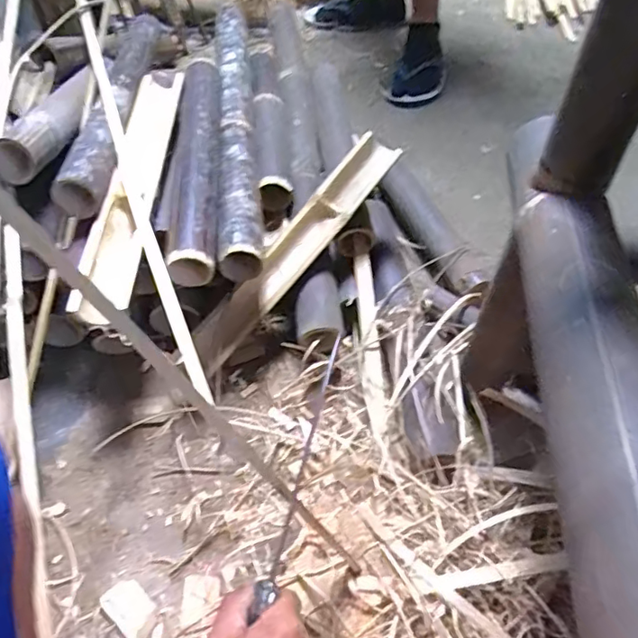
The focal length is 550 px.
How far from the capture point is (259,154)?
876mm

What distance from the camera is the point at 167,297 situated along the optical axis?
2.433 ft

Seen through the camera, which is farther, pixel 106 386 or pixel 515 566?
pixel 106 386

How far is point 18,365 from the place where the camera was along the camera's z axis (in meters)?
0.65

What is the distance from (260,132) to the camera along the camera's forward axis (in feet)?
3.03

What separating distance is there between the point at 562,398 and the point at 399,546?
1.024 feet

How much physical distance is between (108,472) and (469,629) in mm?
464

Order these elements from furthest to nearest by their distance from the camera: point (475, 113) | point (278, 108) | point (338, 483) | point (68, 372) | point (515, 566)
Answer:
point (475, 113) > point (278, 108) > point (68, 372) > point (338, 483) > point (515, 566)

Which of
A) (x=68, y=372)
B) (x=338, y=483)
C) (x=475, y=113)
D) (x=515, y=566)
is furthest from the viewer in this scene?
(x=475, y=113)

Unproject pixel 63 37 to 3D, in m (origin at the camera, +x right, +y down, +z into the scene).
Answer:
(-0.431, -0.475, 0.936)

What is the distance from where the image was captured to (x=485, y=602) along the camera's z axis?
22.25 inches

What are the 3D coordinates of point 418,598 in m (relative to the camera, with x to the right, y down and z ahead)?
(0.103, 0.289, 0.572)

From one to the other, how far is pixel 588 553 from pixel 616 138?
319 millimetres

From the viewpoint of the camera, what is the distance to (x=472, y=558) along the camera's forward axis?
57.6 cm

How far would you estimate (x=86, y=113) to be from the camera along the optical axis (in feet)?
2.55

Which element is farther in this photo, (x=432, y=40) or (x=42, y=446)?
(x=432, y=40)

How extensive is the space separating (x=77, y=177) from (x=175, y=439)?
0.36 meters

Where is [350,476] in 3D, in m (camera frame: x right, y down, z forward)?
(0.040, 0.202, 0.711)

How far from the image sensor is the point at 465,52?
1300 mm

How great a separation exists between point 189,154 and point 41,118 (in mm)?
195

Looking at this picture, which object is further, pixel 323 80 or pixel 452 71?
pixel 452 71

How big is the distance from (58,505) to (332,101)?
2.692 ft

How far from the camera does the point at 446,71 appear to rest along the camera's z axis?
1261 millimetres
